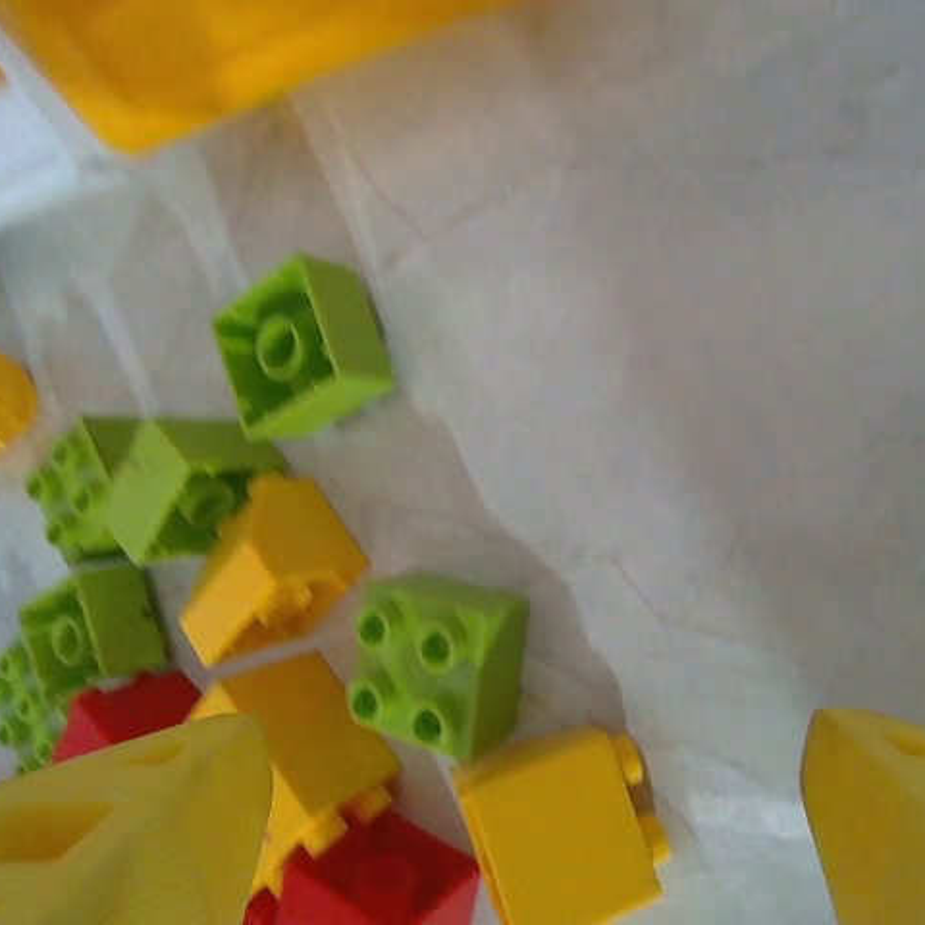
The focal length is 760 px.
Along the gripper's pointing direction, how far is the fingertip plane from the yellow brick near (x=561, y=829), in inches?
Approximately 1.1 in

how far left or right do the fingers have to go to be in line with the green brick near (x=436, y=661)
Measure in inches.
Left: 0.7 in

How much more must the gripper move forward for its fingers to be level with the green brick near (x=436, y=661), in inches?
Approximately 2.0 in

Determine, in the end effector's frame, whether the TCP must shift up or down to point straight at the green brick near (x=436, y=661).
Down

